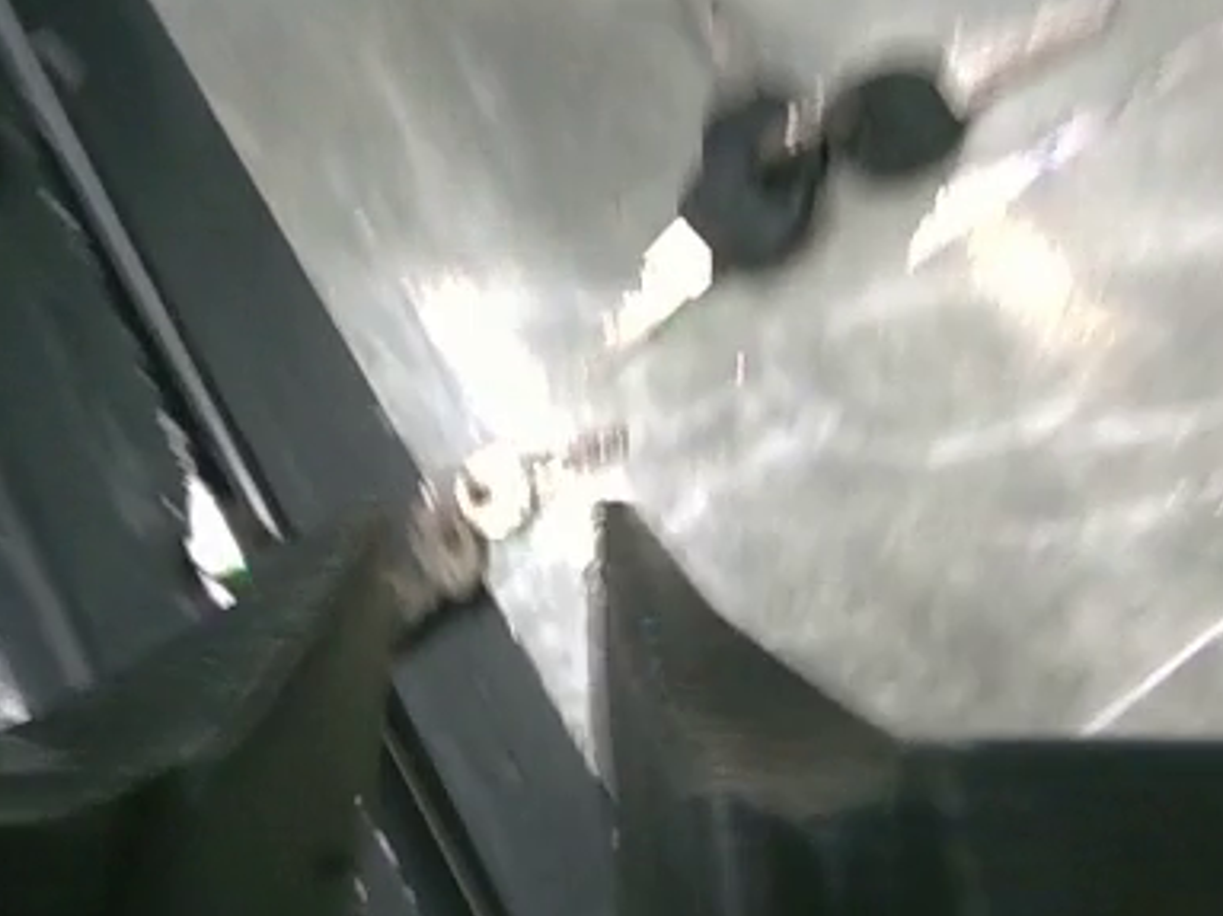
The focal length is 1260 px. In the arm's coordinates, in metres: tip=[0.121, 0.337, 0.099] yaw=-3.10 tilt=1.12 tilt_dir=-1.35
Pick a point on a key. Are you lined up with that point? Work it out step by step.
Key: pixel (895, 122)
Spot straight below the gripper: (685, 571)
Gap right in the image ≈ 0.042 m
Gap up in the image ≈ 0.079 m
Image right, in the arm's axes = (cos(yaw), sin(yaw)) = (cos(-3.10), sin(-3.10)) = (-0.999, -0.042)
Image up, in the arm's axes = (-sin(yaw), cos(yaw)) = (0.042, -0.999)
Move = gap right · image right + gap up · image up = 0.042 · (-0.999, -0.042) + 0.079 · (0.042, -0.999) = (-0.039, -0.081) m
New position = tip + move = (0.121, 0.337) + (-0.039, -0.081) = (0.082, 0.256) m
Distance to move = √((-0.039)² + (-0.081)²) = 0.090 m
Lined up (within 0.02 m)? 0.090 ≥ 0.02, so no
